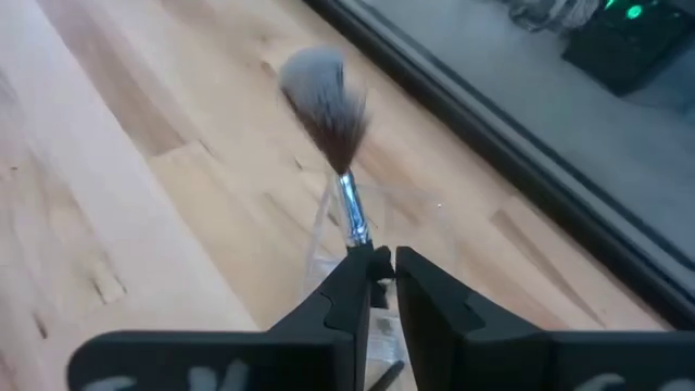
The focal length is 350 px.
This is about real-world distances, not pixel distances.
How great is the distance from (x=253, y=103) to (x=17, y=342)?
0.665 ft

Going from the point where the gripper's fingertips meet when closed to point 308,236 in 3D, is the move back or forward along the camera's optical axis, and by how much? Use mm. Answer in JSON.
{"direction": "forward", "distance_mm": 118}

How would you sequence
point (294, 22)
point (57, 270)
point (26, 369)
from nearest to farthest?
point (26, 369), point (57, 270), point (294, 22)

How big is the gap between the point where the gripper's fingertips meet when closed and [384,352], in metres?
0.109

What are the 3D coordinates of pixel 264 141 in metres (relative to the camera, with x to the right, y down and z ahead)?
(-0.064, -0.041, 0.263)

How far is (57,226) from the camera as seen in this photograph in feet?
0.648

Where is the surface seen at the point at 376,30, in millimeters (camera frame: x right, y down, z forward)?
(27, -166, 351)

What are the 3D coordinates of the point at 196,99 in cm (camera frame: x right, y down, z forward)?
(-12.0, -7.6, 27.4)

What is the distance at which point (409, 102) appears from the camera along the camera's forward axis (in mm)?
322

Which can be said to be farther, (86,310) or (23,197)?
(23,197)

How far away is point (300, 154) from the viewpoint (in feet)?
0.864

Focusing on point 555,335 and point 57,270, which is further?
point 57,270

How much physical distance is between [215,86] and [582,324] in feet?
1.055

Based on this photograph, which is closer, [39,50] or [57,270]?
[57,270]

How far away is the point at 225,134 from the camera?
0.260 meters

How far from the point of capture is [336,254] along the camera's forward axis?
22.4cm

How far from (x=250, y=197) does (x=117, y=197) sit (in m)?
0.079

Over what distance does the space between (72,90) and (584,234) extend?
39.7 centimetres

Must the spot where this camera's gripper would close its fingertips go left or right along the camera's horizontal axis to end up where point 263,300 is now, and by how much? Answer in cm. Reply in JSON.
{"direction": "left", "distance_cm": 5.9}

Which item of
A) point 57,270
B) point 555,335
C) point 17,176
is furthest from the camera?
point 17,176

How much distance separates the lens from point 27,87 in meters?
0.247

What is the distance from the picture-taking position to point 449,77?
1.126 feet

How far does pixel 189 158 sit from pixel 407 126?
17.6 cm

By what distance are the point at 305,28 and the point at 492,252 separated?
0.278 meters

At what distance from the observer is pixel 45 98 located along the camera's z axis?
0.245 metres

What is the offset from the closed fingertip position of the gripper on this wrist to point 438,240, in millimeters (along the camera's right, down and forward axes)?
(51, 12, 136)

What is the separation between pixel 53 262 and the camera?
18.7 cm
